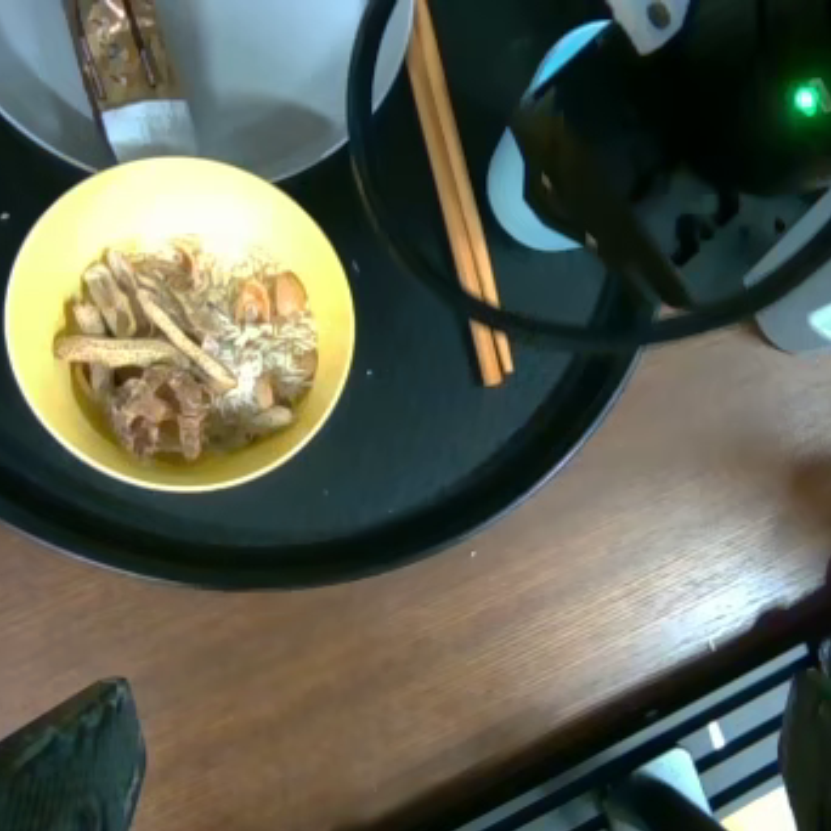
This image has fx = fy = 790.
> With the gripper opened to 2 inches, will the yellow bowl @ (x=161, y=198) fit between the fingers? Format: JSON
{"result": false}
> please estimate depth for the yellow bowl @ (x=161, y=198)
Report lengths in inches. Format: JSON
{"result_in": 11.7}
